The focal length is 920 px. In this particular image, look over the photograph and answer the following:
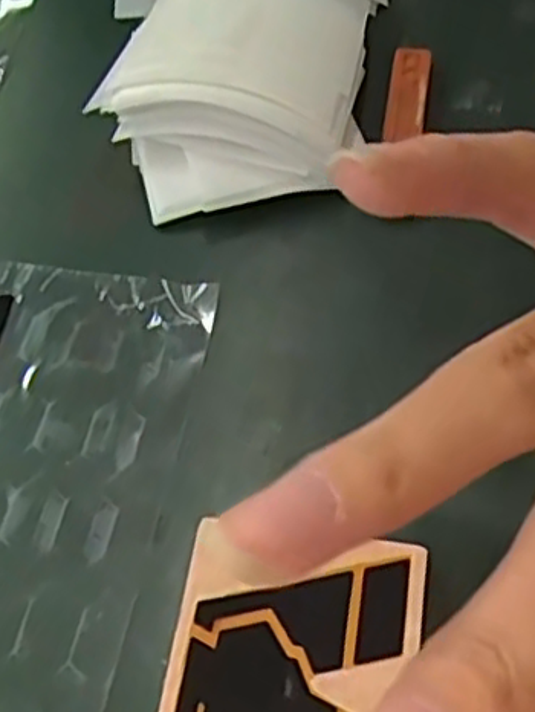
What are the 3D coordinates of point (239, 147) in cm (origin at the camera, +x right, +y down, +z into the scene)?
(-0.8, -6.2, 27.0)

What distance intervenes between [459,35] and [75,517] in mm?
207

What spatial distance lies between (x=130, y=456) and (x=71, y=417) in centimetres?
2.1

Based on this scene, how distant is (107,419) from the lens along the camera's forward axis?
0.244m

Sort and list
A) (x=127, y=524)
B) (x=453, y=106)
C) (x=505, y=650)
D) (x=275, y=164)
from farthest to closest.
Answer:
(x=453, y=106) > (x=275, y=164) > (x=127, y=524) > (x=505, y=650)

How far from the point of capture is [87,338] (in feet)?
0.848

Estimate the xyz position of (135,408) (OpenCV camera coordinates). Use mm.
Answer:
(-35, 14, 245)

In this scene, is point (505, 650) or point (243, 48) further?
point (243, 48)

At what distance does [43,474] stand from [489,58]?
20.1 cm

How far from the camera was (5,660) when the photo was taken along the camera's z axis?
214 millimetres

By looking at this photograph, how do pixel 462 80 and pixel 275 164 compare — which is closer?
pixel 275 164

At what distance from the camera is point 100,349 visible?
0.841ft

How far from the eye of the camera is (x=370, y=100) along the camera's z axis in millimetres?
299

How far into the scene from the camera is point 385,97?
0.980ft

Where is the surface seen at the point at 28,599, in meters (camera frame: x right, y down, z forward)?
(-0.057, 0.058, 0.221)

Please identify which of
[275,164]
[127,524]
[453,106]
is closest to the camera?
[127,524]

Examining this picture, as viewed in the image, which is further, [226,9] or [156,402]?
[226,9]

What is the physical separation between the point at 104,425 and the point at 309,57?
13.3 centimetres

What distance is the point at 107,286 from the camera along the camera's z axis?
0.876 ft

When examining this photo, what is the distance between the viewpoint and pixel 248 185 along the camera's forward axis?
275 mm

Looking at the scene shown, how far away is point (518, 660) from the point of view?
107mm

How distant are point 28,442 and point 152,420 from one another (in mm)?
33
